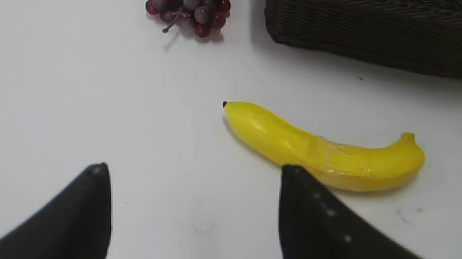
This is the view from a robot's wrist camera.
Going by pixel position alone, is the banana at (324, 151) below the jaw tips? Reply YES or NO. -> NO.
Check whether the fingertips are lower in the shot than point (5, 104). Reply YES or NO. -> YES.
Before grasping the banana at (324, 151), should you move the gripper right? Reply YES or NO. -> YES.
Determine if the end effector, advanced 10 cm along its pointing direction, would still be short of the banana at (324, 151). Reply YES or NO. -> YES.
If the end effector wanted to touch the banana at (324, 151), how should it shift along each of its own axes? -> Right: 11.0 cm, then down: 10.5 cm, then forward: 20.9 cm.
